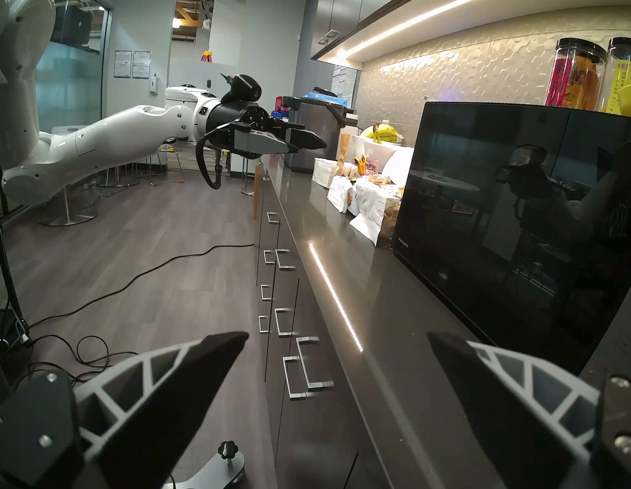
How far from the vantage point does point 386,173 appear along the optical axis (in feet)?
3.384

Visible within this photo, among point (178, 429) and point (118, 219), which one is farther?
point (118, 219)

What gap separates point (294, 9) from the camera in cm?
420.7

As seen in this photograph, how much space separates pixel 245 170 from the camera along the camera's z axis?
4880 millimetres

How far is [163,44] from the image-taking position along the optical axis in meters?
4.025

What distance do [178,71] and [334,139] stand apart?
417.3cm

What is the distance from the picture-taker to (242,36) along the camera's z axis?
167.23 inches

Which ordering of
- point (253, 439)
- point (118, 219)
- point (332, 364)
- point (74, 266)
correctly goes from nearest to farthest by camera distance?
point (332, 364) < point (253, 439) < point (74, 266) < point (118, 219)

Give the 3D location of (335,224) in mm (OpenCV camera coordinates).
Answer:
(49, -54, 771)

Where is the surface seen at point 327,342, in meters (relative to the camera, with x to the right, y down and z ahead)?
(0.014, 0.122, 0.371)

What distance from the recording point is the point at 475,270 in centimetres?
39.7

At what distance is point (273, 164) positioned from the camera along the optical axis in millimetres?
1515

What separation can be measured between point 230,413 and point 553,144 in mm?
1290

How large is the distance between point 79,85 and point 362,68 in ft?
12.479

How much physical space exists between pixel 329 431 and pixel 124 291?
188.1 cm

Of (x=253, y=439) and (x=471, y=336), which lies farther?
(x=253, y=439)

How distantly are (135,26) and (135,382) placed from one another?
5524 millimetres

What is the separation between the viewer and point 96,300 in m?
1.667

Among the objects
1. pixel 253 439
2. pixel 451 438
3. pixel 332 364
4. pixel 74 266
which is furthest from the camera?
pixel 74 266

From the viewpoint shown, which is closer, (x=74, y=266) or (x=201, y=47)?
(x=74, y=266)

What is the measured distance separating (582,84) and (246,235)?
2688 mm

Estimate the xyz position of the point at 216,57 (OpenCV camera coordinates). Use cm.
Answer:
(-150.8, -281.4, 435.5)

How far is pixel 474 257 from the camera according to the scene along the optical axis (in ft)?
1.306
